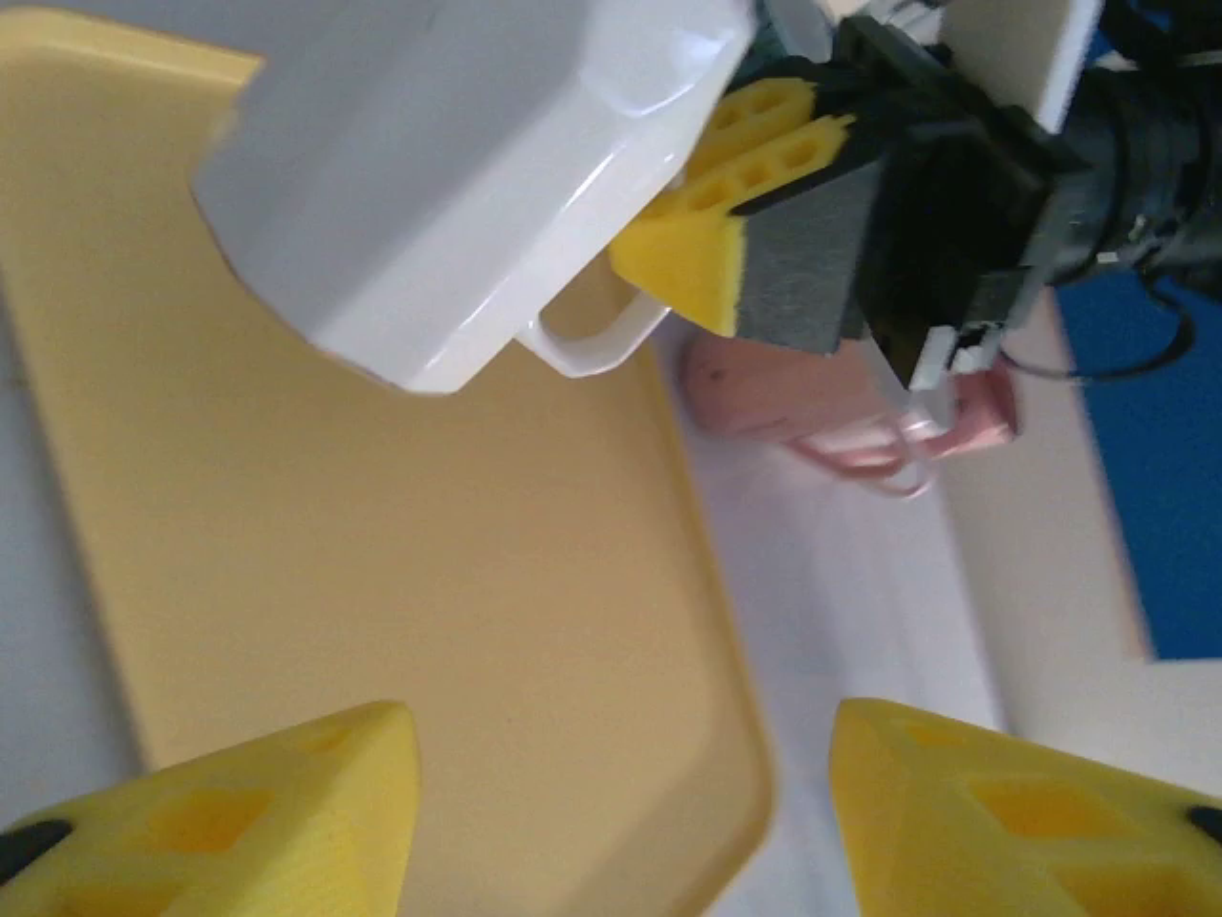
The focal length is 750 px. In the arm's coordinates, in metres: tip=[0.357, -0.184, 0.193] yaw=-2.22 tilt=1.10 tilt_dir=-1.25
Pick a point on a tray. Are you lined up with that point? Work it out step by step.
Tray: at (382, 556)
Where the gripper would land if lowered vertically: (161, 747)
Error right in the image ≈ 0.062 m
Error up in the image ≈ 0.064 m
Image right, in the arm's axes = (cos(yaw), sin(yaw)) = (cos(-2.22), sin(-2.22)) = (-0.605, -0.797)
Image up, in the arm's axes = (-sin(yaw), cos(yaw)) = (0.797, -0.605)
Move = error right × image right + error up × image up = 0.062 × (-0.605, -0.797) + 0.064 × (0.797, -0.605) = (0.013, -0.088) m
Goal = tip + move = (0.357, -0.184) + (0.013, -0.088) = (0.370, -0.272) m
Length of the move = √(0.013² + (-0.088)²) = 0.089 m
Lined up (within 0.02 m)? 0.089 ≥ 0.02, so no
